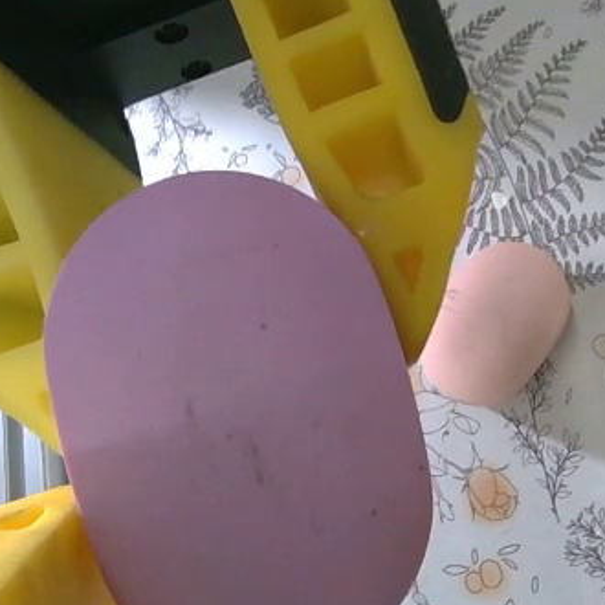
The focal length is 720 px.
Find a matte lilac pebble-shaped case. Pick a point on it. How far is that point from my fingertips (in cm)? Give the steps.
Where the fingertips would meet: pixel (395, 516), depth ≈ 9.3 cm
Matte lilac pebble-shaped case: pixel (241, 431), depth ≈ 8.0 cm
Ahead = object depth - fingertip depth = 8.0 - 9.3 = -1.3 cm
Right of the fingertips ≈ -1.7 cm
Down from the fingertips ≈ -1.5 cm
Straight-line distance = √(ahead² + right² + down²) = √((-1.3)² + (-1.7)² + (-1.5)²) = 2.6 cm
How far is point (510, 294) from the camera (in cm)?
24.1
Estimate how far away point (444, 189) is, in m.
0.096
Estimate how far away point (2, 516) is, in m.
0.081
